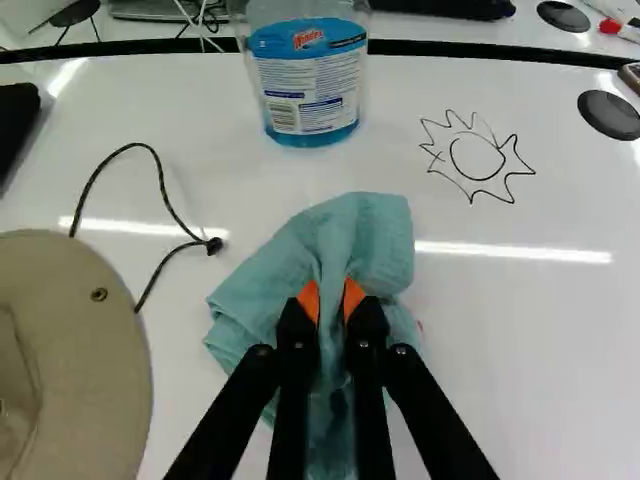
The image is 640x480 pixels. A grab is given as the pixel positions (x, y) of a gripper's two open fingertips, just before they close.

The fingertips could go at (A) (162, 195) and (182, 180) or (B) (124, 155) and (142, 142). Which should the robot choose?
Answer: A

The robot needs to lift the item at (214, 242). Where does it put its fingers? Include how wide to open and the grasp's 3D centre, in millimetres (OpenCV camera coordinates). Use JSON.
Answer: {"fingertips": [[160, 195], [185, 178]], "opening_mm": 31, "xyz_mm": [-164, -65, 251]}

